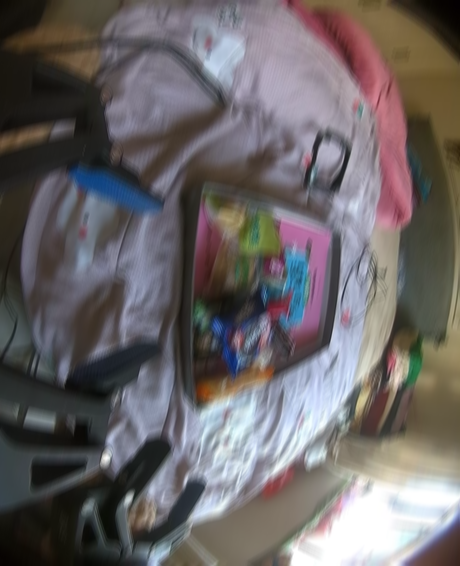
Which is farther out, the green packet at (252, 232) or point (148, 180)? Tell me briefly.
I'd go with the green packet at (252, 232).
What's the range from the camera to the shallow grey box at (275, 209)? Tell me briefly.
Around 10.0 inches.
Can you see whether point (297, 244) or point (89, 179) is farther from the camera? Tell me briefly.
Point (297, 244) is more distant.
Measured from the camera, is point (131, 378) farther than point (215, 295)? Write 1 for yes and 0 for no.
0
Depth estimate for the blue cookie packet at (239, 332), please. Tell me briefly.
Roughly 7.6 inches.
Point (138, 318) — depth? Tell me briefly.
Roughly 7.9 inches from the viewpoint.
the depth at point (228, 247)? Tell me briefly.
That's 8.1 inches.
